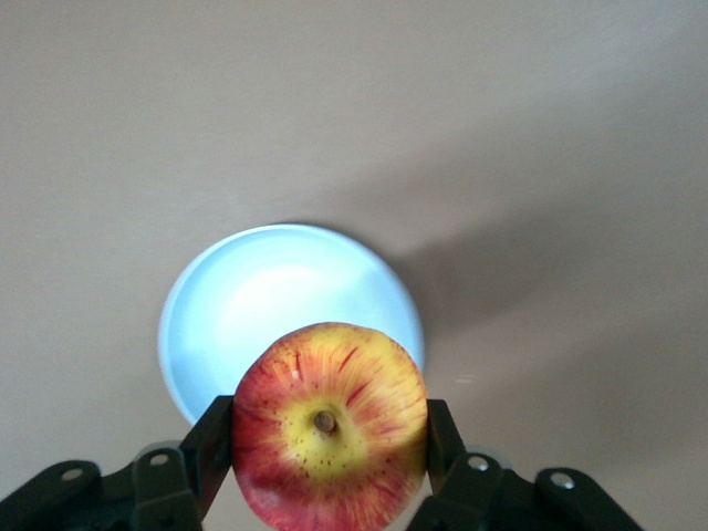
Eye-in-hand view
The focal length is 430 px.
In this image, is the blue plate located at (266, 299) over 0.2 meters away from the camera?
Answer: yep
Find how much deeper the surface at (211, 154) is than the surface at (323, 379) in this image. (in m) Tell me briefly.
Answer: By about 0.197 meters.
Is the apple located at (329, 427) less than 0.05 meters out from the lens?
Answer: nope
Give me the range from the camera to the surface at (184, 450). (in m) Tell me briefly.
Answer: I'd estimate 0.118 meters.
